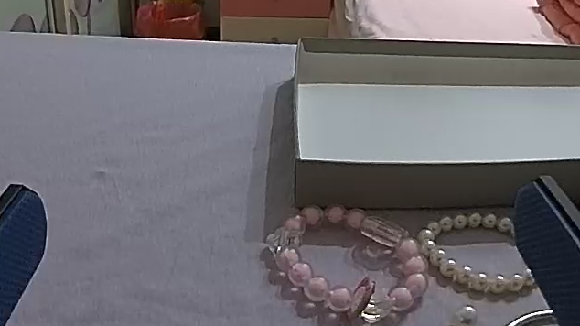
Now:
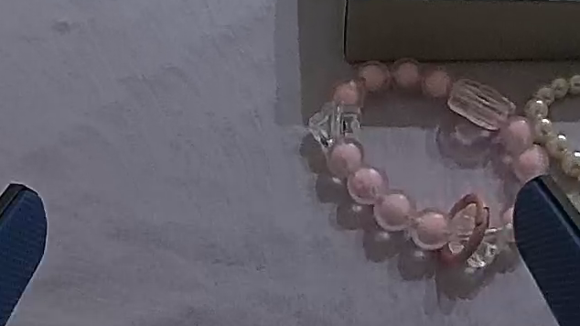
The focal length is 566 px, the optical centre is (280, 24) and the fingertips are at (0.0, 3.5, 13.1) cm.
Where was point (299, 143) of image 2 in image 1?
[259, 252]
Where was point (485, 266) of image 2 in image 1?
[374, 323]
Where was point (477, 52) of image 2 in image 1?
[390, 202]
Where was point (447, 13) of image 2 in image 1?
[369, 174]
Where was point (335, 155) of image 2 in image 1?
[281, 256]
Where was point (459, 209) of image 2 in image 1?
[359, 288]
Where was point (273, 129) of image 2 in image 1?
[242, 244]
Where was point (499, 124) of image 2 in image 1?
[395, 243]
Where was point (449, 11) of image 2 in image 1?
[370, 172]
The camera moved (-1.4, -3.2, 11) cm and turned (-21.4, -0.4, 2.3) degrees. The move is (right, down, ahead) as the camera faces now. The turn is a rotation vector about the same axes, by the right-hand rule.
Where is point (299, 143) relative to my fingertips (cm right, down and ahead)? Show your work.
In image 1: (259, 252)
Lens distortion: too large to triangulate
Estimated depth ~ 19.6 cm
Right of the camera = (x - centre x) * depth / focal length = (299 - 280) * 19.6 / 566 = 0.7 cm
Down from the camera = (y - centre y) * depth / focal length = (143 - 24) * 19.6 / 566 = 4.1 cm
From the fingertips = (right, down, depth) - fingertips = (0.7, 4.1, 19.6) - (0.0, 3.5, 13.1) = (0.7, 0.6, 6.5) cm
Between the fingers? no
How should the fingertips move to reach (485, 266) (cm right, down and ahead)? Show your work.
In image 1: (374, 323)
Lens distortion: too large to triangulate
Estimated depth ~ 15.5 cm
Right of the camera ~ 6.3 cm
Down from the camera ~ 7.5 cm
From the fingertips = (right, down, depth) - fingertips = (6.3, 7.5, 15.5) - (0.0, 3.5, 13.1) = (6.3, 4.0, 2.4) cm
Between the fingers? no
